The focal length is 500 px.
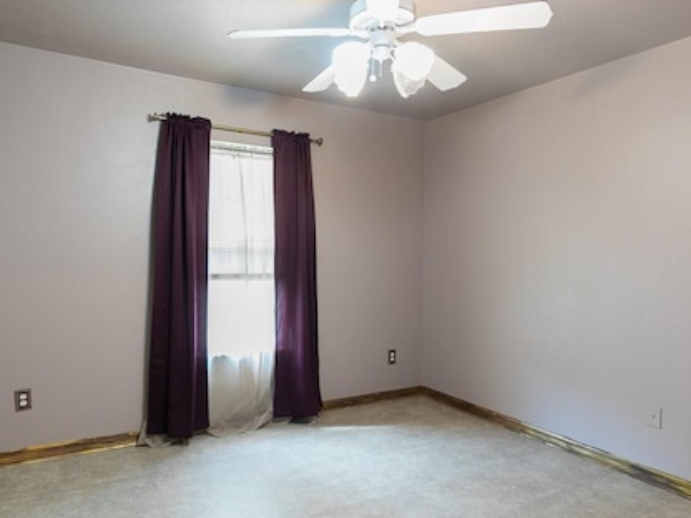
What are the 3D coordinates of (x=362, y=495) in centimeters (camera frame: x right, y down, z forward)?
(8, 118, 252)

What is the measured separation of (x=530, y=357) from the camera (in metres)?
3.49

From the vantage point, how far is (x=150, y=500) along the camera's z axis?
2.38 meters

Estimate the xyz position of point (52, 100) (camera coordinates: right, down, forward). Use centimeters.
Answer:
(-171, -93, 275)

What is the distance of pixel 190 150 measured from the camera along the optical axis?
3.13 metres

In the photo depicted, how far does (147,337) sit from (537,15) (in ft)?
8.91

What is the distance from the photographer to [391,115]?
4.13m

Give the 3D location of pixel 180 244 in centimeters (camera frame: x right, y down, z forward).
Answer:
(-106, -9, 308)

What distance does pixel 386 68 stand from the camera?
3.02 m

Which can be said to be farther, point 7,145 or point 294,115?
point 294,115

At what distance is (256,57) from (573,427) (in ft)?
9.72

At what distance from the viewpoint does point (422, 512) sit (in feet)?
7.84

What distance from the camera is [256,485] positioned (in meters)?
2.58

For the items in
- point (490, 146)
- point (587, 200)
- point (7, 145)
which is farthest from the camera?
point (490, 146)

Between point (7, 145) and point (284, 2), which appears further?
point (7, 145)

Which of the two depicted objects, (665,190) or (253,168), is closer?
(665,190)

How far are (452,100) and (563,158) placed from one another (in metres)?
0.93

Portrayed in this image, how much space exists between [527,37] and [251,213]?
2.00 meters

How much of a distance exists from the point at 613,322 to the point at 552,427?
2.67 feet

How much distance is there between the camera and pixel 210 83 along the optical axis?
10.7ft

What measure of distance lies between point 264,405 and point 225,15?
2.51 metres

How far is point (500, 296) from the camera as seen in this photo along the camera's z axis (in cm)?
370

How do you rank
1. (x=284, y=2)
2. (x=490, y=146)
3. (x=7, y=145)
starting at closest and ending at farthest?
1. (x=284, y=2)
2. (x=7, y=145)
3. (x=490, y=146)
